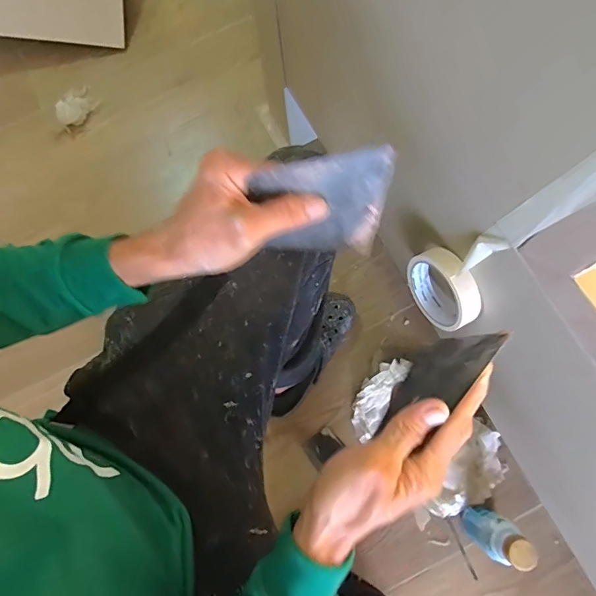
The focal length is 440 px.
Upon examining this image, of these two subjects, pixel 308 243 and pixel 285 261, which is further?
pixel 285 261

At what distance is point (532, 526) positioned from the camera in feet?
2.43

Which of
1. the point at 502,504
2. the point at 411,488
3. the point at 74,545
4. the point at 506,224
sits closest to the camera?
the point at 411,488

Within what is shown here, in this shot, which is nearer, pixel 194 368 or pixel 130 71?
pixel 194 368

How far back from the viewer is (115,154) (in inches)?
40.21

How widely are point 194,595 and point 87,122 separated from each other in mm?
981

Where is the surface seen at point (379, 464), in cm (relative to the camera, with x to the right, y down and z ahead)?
(5.0, 10.2, 27.0)

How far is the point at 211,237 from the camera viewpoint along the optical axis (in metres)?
0.30

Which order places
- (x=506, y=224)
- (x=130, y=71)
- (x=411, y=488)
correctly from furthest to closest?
(x=130, y=71)
(x=506, y=224)
(x=411, y=488)

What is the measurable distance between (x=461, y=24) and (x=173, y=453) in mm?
838

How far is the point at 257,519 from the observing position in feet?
1.40

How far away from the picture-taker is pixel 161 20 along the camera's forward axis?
108.9 cm

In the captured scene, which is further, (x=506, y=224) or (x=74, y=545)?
(x=506, y=224)

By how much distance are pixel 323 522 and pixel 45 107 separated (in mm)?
1128

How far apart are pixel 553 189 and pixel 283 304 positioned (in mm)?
256

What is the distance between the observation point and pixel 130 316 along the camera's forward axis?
0.46 meters

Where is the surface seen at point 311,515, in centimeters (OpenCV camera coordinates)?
(0.9, 14.0, 28.4)

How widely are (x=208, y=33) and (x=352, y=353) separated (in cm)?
85.0

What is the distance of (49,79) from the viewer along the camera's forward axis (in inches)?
41.14

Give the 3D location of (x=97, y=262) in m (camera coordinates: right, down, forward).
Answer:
(-0.149, -0.026, 0.329)

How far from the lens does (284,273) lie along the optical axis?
0.45 meters

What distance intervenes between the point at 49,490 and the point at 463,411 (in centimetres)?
28.8

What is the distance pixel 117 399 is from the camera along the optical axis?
0.44 metres
